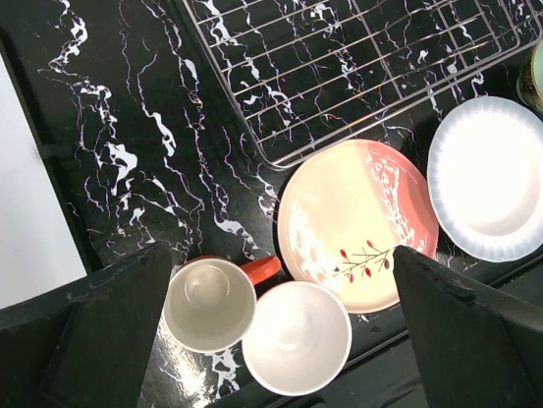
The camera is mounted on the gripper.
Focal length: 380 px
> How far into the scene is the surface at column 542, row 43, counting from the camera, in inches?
18.3 inches from the camera.
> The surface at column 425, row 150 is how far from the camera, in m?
Somewhere near 0.496 meters.
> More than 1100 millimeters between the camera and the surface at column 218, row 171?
No
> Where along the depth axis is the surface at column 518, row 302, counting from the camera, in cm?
Its depth is about 8.7 centimeters.
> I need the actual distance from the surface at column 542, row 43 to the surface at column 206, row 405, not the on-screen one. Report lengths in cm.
Somewhere around 60.0 centimeters.
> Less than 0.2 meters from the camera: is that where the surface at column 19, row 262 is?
No
